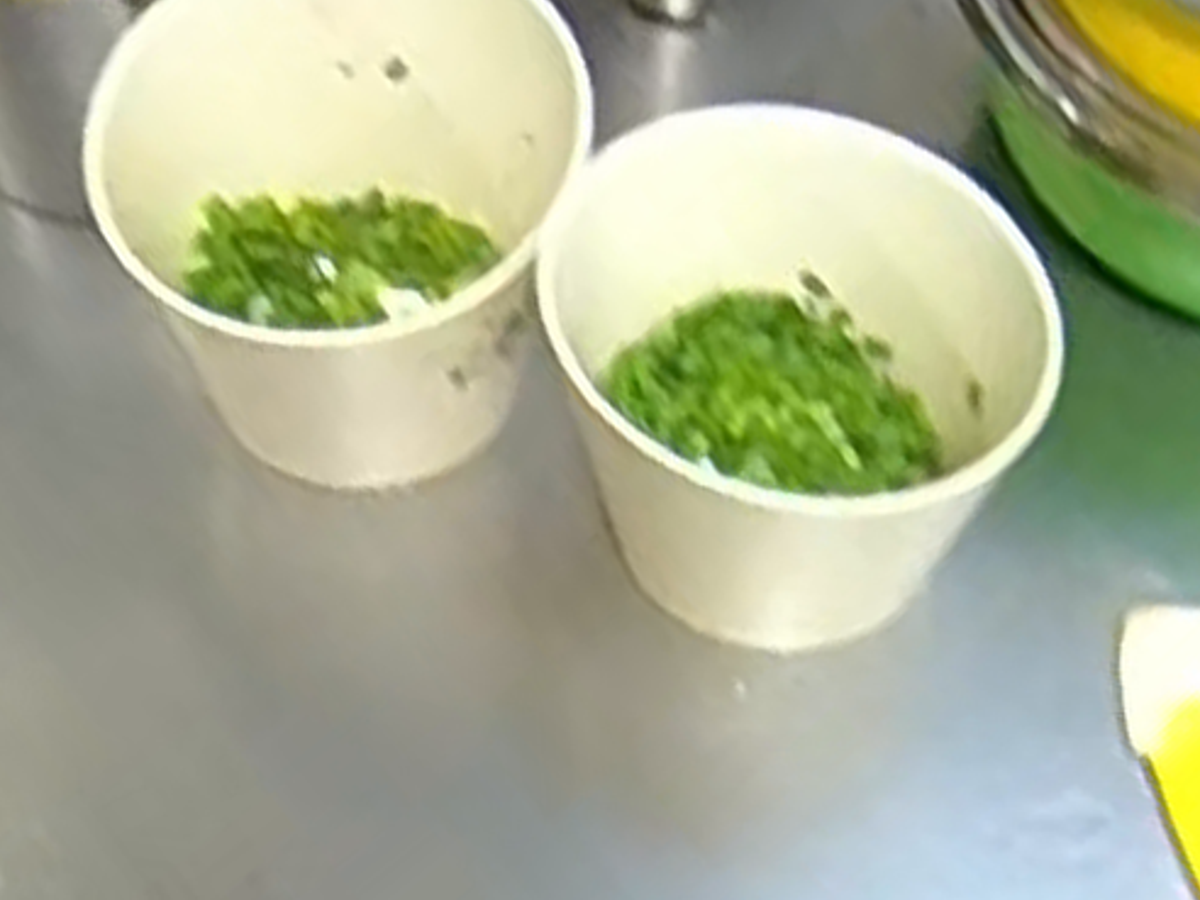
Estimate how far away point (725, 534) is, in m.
0.510
